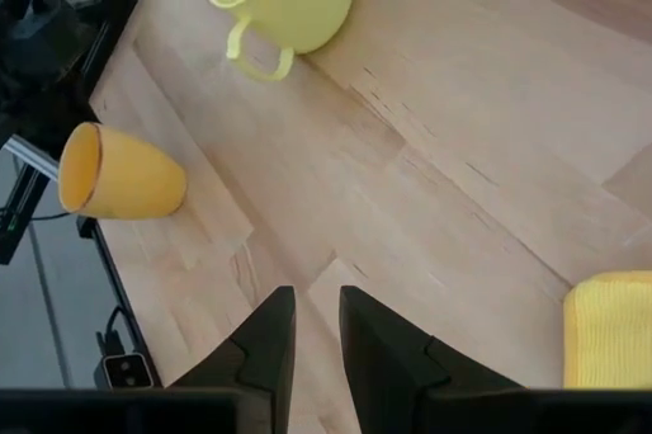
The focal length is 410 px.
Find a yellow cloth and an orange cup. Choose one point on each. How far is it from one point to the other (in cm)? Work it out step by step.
Yellow cloth: at (629, 309), depth: about 19.3 cm
Orange cup: at (122, 182), depth: about 38.4 cm
Gap across the image: about 32.5 cm
Depth gap = 38.4 - 19.3 = 19.1 cm
Total distance = sqrt(gap across the image^2 + depth gap^2) = sqrt(32.5^2 + 19.1^2) = 37.7 cm
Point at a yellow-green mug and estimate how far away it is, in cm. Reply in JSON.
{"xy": [299, 24], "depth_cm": 30.8}
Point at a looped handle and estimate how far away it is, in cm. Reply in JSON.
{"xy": [234, 38], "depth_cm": 29.9}
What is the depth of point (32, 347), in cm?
259.6
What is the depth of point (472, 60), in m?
0.266
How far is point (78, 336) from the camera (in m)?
2.241
